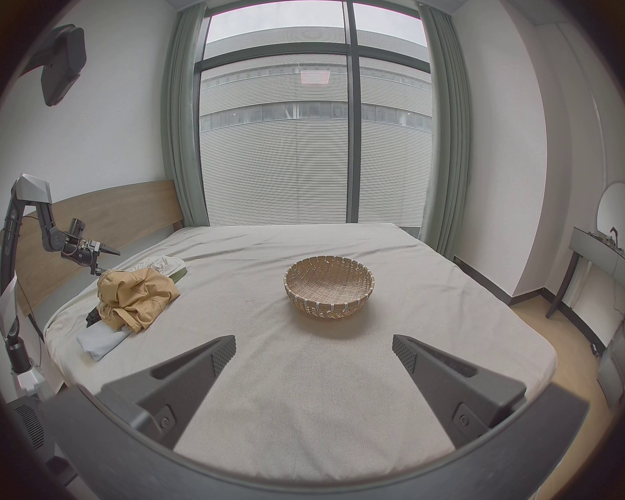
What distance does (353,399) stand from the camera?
9.91 inches

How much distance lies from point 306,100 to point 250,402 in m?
1.85

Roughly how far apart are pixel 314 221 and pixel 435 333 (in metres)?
1.37

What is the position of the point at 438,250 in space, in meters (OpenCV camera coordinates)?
(1.232, 0.006, 1.445)

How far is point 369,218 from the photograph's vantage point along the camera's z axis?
149.4 cm

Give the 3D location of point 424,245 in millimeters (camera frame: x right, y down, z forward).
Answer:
(723, -32, 985)

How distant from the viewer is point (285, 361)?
0.34 meters

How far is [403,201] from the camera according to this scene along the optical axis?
1.42m

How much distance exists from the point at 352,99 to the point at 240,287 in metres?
1.58

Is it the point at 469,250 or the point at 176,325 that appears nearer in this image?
the point at 176,325

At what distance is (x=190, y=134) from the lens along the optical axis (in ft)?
3.64

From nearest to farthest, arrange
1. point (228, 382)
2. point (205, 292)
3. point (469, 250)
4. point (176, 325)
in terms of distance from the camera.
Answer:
point (228, 382) → point (176, 325) → point (205, 292) → point (469, 250)

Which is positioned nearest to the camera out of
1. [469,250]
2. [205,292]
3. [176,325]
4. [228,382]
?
[228,382]

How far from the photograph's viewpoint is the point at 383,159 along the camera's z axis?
1291 millimetres

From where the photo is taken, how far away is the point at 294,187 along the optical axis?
1.49 m

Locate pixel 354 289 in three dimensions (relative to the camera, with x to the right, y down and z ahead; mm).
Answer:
(145, 134, 571)

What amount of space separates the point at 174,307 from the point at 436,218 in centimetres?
188.8

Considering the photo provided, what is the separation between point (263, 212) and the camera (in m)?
1.55

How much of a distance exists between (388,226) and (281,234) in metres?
0.88

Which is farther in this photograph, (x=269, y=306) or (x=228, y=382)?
(x=269, y=306)

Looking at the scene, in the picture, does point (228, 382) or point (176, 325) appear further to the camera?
point (176, 325)

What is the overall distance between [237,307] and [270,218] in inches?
46.45

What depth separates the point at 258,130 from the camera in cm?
128.2
